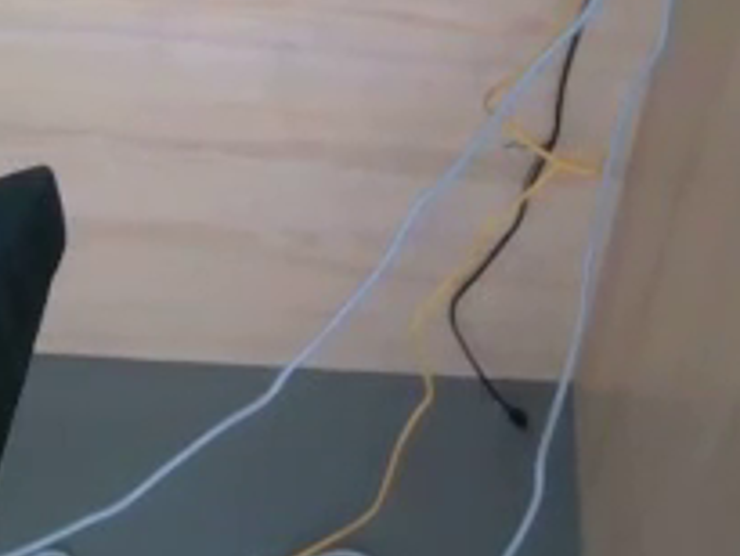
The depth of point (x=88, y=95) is 105 centimeters.
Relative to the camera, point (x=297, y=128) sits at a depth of 106 centimeters.
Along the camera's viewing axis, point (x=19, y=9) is 100 centimeters out.
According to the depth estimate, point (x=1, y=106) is 107 centimeters from the camera.
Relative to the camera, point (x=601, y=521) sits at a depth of 108 centimeters.
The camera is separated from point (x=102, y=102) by 106 centimeters.
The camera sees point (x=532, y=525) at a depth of 118 centimeters.
